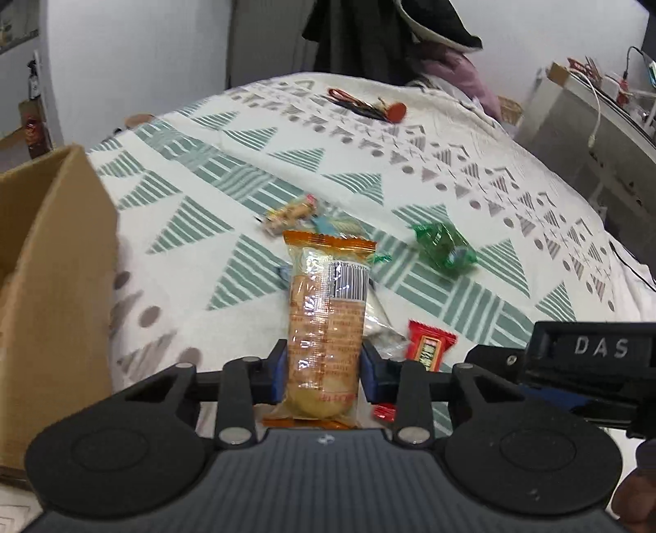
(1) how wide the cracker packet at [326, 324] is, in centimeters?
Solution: The cracker packet at [326, 324]: about 3.3 centimeters.
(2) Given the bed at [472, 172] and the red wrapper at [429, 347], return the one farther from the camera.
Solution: The bed.
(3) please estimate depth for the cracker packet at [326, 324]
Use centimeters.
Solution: About 13.2 centimeters from the camera.
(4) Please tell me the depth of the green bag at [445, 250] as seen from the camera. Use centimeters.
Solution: It's 21.7 centimeters away.
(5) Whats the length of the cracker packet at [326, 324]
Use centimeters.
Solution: 8.3 centimeters, roughly.
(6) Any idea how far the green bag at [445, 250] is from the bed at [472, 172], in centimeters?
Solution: Estimated: 22.7 centimeters.
